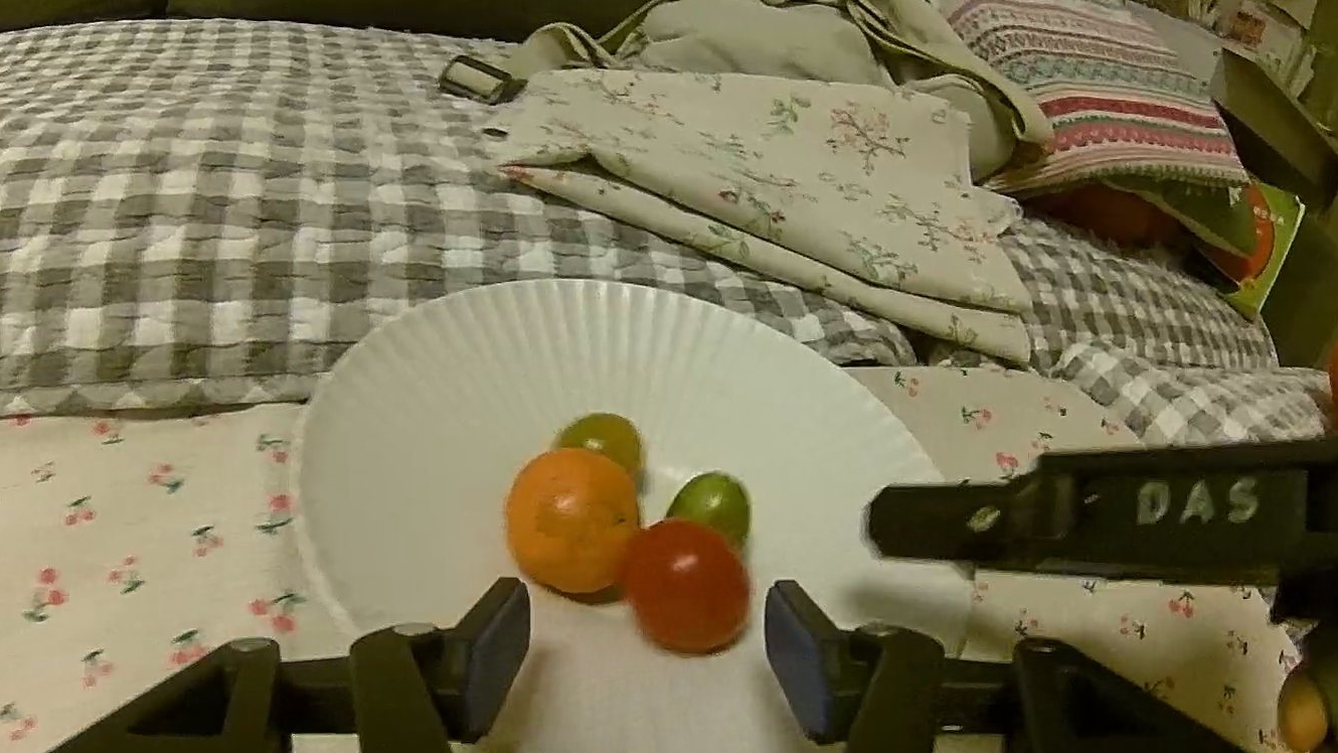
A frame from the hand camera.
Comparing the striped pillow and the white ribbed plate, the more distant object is the striped pillow.
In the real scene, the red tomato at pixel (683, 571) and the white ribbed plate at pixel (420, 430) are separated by 99 mm, point to point.
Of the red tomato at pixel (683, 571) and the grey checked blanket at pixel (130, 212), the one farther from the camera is the grey checked blanket.
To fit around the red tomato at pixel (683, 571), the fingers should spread 32 mm.
